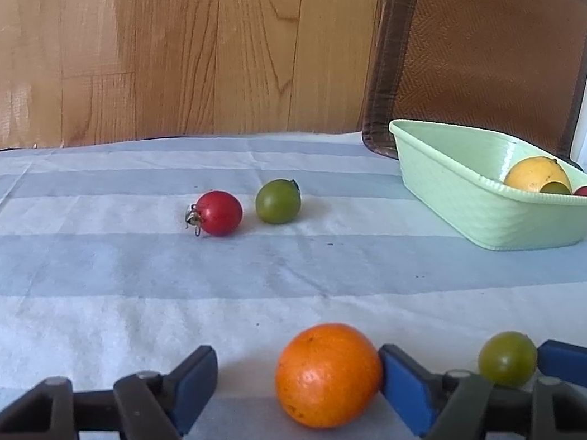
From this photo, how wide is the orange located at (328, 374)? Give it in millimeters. Best guess: 35 mm.
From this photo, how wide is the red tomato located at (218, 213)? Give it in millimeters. Best guess: 33 mm.
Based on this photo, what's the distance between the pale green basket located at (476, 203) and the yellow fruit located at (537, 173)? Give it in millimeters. That's roughly 83 mm.
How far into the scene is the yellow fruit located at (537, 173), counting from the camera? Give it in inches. 11.5 in, roughly.
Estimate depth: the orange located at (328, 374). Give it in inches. Maybe 5.2 in.
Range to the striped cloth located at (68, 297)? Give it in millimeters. It's about 189 mm away.
